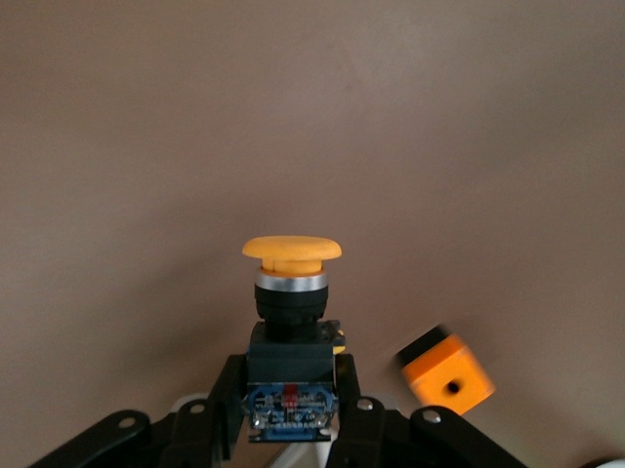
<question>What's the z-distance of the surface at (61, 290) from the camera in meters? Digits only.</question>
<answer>0.428</answer>
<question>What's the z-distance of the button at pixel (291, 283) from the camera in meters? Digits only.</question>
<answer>0.147</answer>
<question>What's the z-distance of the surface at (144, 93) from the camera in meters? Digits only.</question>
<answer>0.393</answer>
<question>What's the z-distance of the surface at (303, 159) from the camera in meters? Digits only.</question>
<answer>0.425</answer>
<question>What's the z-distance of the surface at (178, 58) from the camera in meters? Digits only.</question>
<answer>0.389</answer>
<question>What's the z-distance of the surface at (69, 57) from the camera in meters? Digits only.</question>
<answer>0.378</answer>
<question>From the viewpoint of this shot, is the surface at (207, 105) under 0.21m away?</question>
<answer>Nope</answer>
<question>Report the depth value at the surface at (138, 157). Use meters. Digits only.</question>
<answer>0.406</answer>
